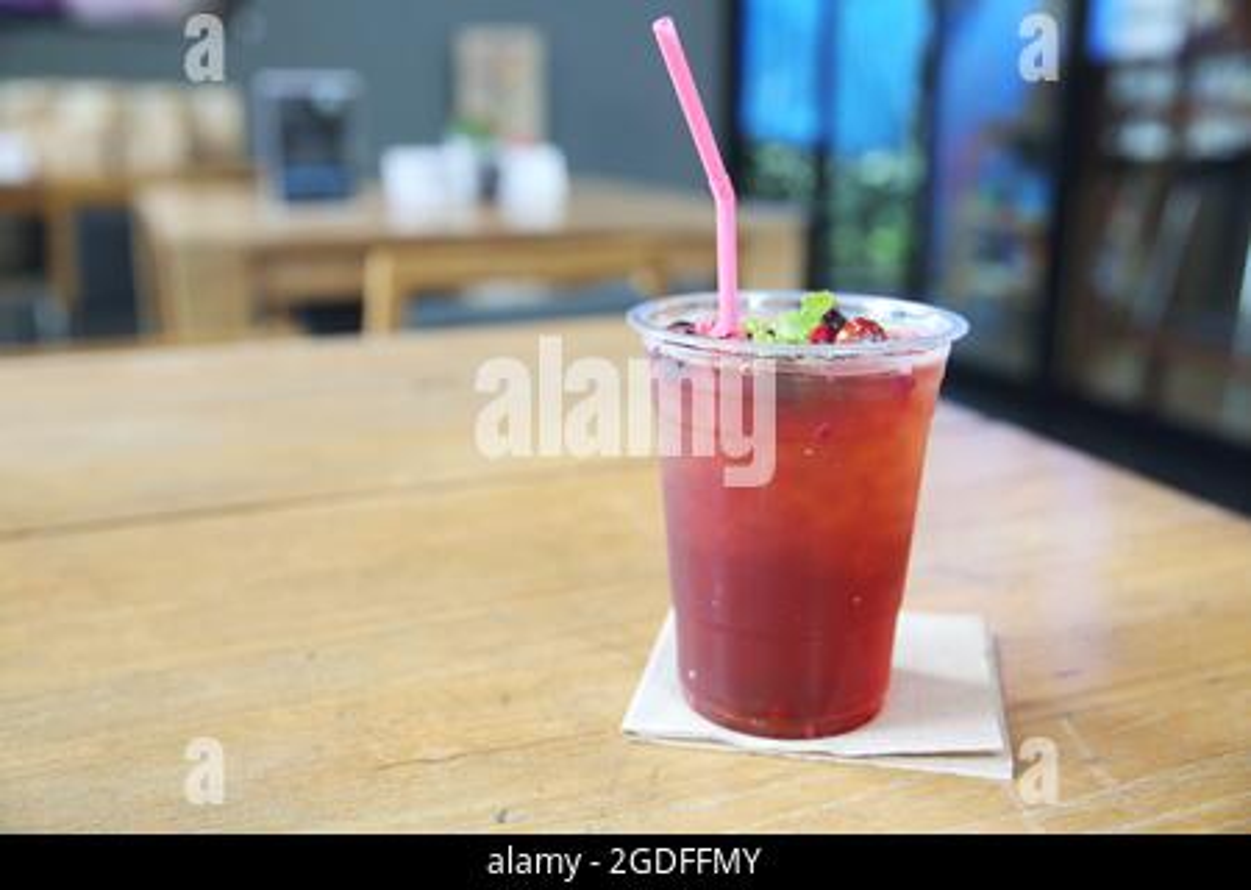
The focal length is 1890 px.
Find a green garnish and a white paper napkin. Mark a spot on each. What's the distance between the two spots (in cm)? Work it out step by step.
Green garnish: pixel (793, 321), depth ≈ 53.7 cm
White paper napkin: pixel (904, 727), depth ≈ 54.2 cm
Gap across the image ≈ 12.0 cm
Depth gap = 54.2 − 53.7 = 0.5 cm
Distance = √(gap across the image² + depth gap²) = √(12.0² + 0.5²) = 12.0 cm
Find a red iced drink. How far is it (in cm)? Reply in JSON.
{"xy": [802, 524], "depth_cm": 53.6}
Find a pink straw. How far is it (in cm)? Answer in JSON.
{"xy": [713, 173], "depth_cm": 53.2}
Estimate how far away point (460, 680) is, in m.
0.572
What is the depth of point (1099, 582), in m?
0.649
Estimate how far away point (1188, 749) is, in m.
0.528
